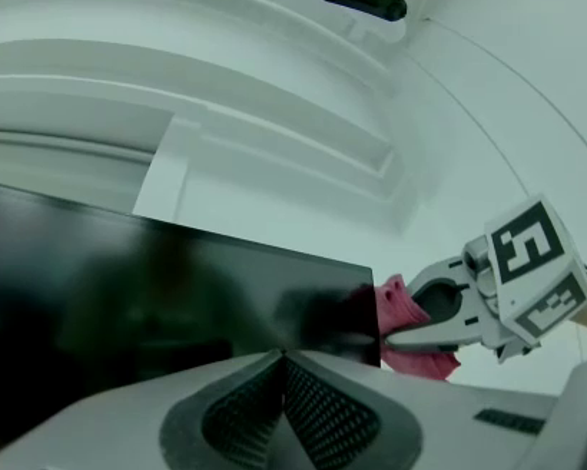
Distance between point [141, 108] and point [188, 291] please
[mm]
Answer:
Around 739 millimetres.
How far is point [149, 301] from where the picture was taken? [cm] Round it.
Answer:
That's 11 centimetres.
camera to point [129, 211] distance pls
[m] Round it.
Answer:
That's 0.57 metres.
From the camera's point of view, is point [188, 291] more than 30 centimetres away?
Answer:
No
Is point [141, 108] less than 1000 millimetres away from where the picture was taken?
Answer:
Yes
